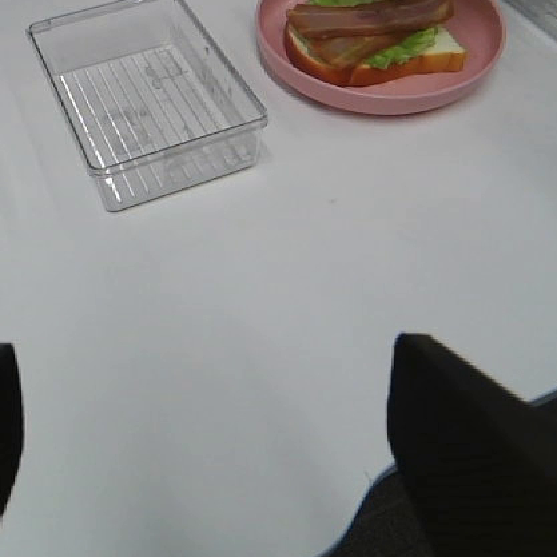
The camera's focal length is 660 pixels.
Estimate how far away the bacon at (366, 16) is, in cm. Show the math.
Real size ~ 13.3 cm
Edge pixels: (292, 26), (451, 5)
Size in pixels = sqrt((451 - 292)**2 + (26 - 5)**2) = 160 px
Depth = focal length * real size / size in pixels = 660 * 13.3 / 160 = 54.9 cm
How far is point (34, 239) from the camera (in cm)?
46.1
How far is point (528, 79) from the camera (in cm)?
55.8
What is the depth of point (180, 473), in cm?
35.3
